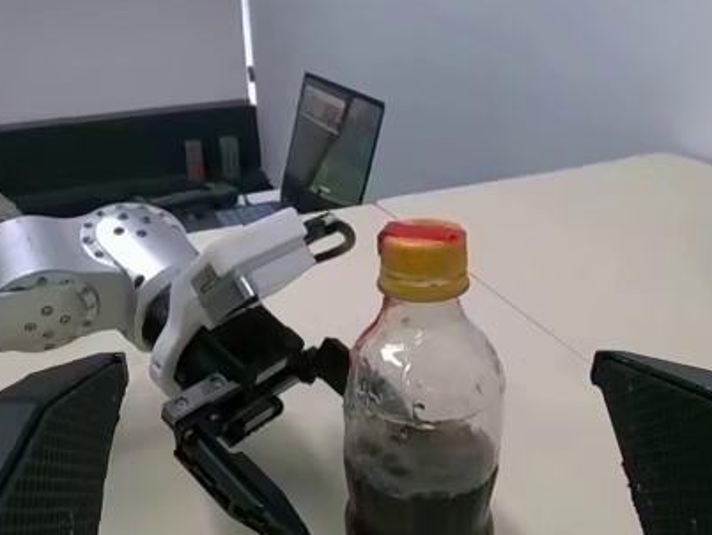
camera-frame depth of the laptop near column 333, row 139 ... 95.0 centimeters
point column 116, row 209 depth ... 34.8 centimeters
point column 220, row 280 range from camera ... 26.8 centimeters
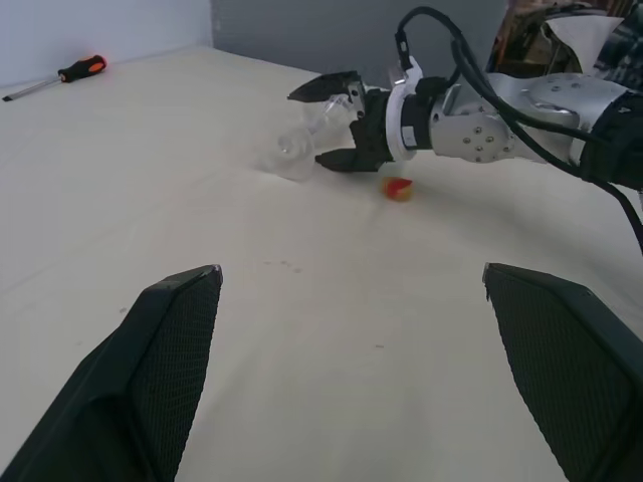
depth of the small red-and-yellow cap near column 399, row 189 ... 38.1 centimeters
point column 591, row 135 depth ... 26.2 centimeters
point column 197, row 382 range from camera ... 8.4 centimeters
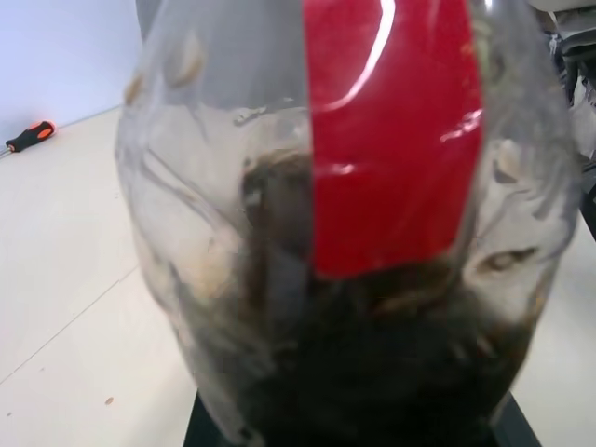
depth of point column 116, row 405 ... 22.2 centimeters
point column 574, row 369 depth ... 22.0 centimeters
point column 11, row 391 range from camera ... 22.9 centimeters
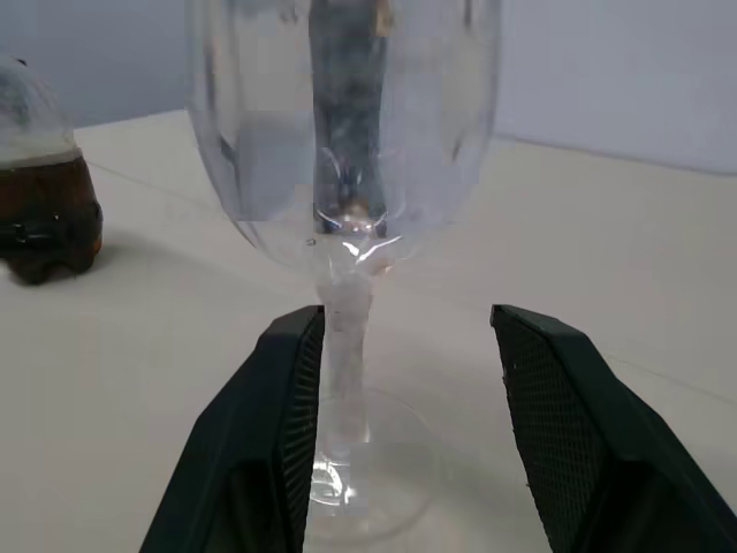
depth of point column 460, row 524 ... 15.1 centimeters
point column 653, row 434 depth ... 6.1 centimeters
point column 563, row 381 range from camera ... 6.9 centimeters
